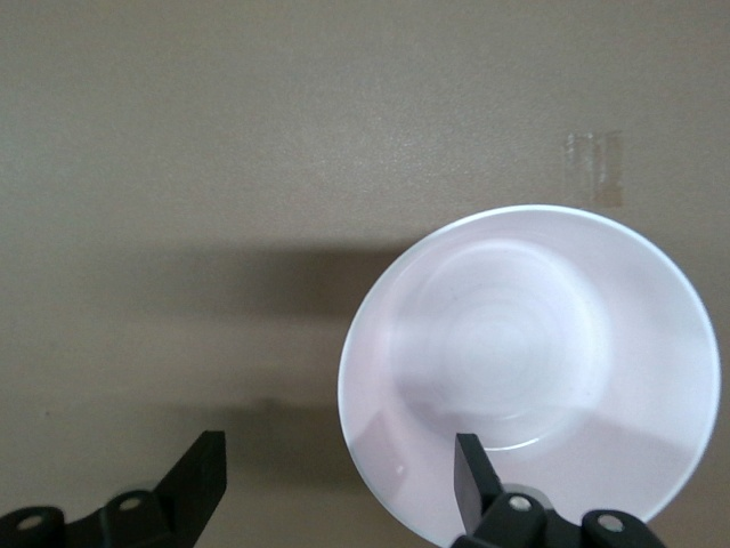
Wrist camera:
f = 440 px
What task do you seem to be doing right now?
I seem to be picking up or placing a bowl with my gripper.
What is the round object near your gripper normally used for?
Holding food
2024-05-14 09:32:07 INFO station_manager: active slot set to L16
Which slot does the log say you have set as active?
The active slot is L16.
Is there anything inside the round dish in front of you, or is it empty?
It's empty
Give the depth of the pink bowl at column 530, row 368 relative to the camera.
0.181 meters.
